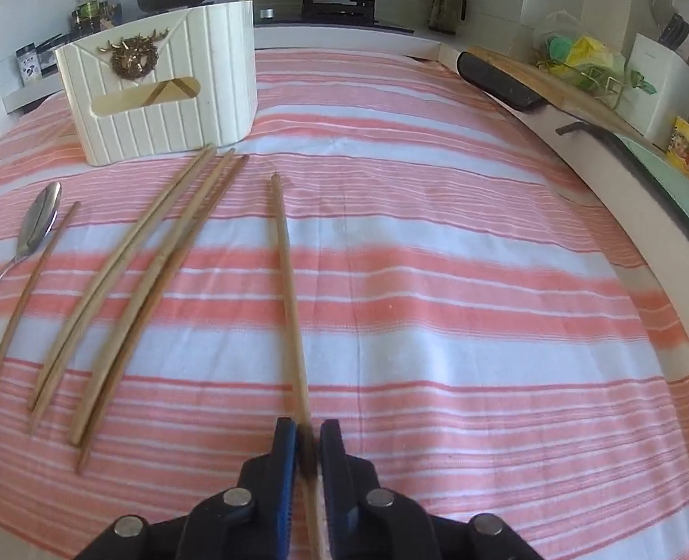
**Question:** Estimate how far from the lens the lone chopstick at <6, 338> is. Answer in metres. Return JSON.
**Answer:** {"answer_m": 0.125}

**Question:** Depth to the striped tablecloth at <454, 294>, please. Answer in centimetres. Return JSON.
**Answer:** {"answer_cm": 17.7}

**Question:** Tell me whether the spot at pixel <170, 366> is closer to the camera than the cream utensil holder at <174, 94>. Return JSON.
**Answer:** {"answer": true}

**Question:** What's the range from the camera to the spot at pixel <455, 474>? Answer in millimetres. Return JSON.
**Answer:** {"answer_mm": 113}

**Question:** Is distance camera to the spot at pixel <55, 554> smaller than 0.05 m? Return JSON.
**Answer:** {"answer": false}

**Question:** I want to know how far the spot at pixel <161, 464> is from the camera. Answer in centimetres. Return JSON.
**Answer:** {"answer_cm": 10.3}

